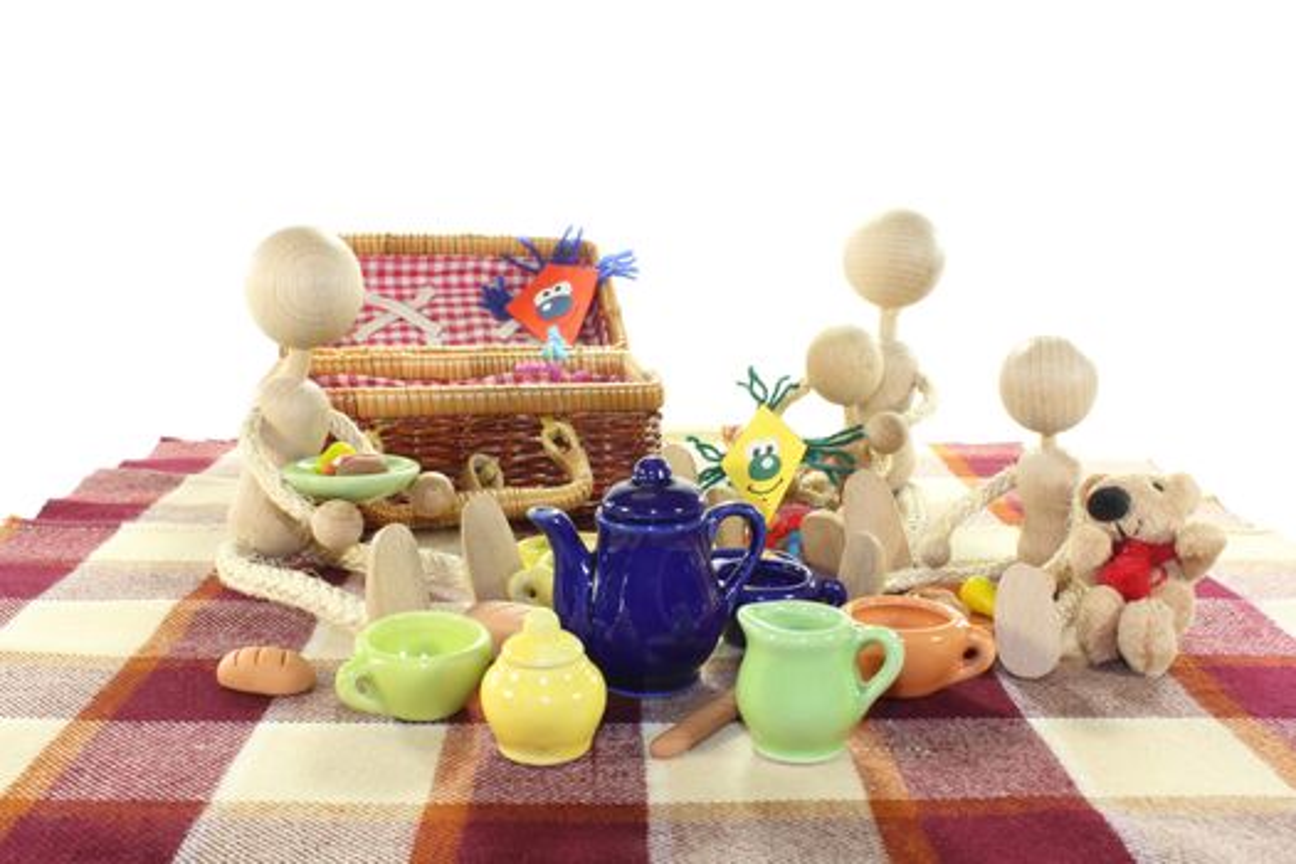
A ruler laid along the teddy bear @ column 1112, row 578 would read about 85 mm.
The span of the wooden doll figure @ column 297, row 430 from edge to edge is 70 mm.
Of the blue ceramic teapot @ column 648, row 578 and the wicker picnic basket @ column 485, row 378, the one with the larger depth is the wicker picnic basket.
The true width of the yellow toy figure @ column 773, row 452 is 62 mm.
